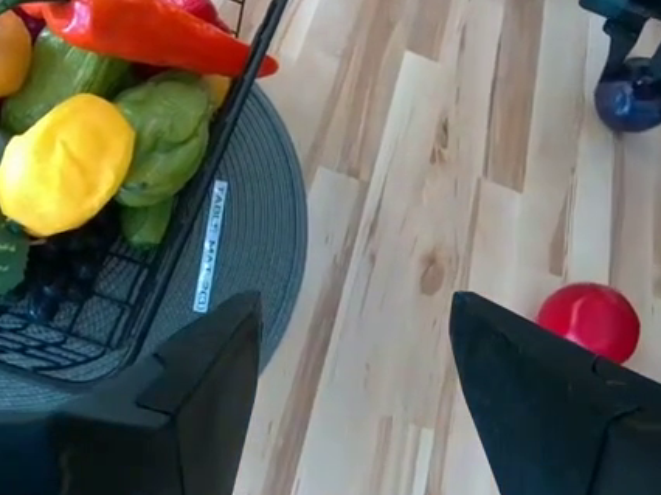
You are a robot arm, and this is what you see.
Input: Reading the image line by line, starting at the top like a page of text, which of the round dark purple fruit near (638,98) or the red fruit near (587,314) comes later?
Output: the red fruit
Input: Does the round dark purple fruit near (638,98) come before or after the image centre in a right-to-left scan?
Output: before
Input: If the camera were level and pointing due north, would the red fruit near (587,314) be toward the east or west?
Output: east
